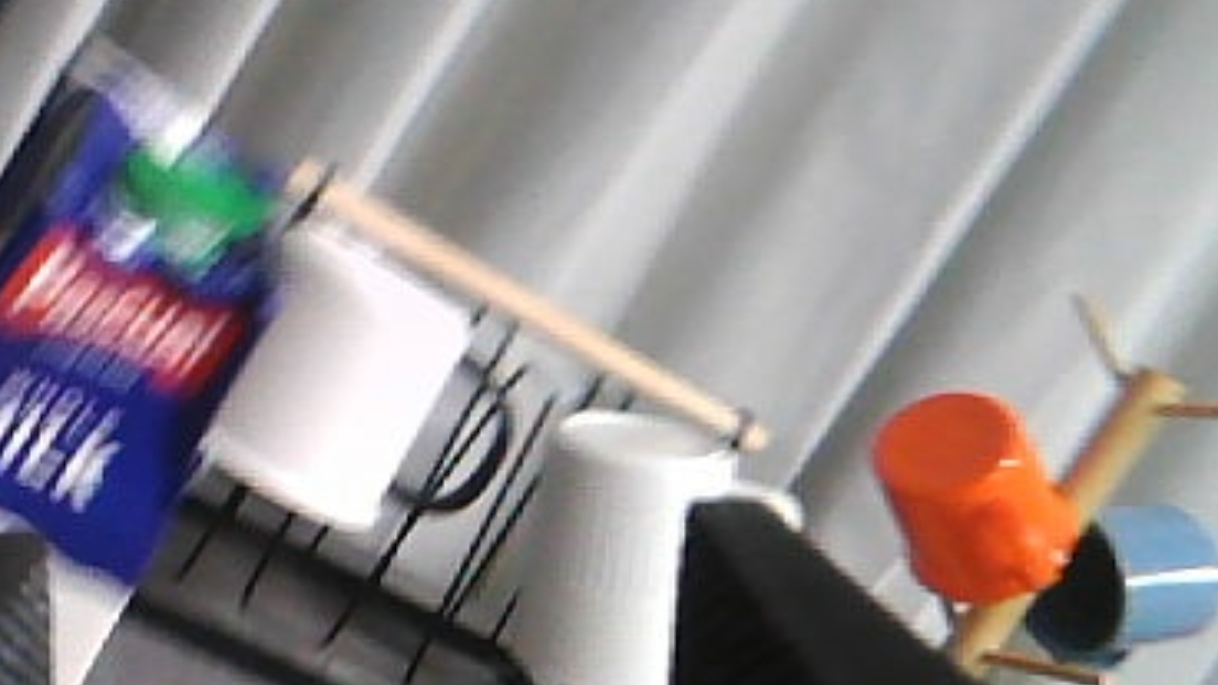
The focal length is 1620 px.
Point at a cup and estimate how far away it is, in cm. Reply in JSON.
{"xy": [623, 478], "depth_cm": 64.0}
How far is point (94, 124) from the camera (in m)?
0.37
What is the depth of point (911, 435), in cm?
74.8
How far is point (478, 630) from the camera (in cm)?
79.4
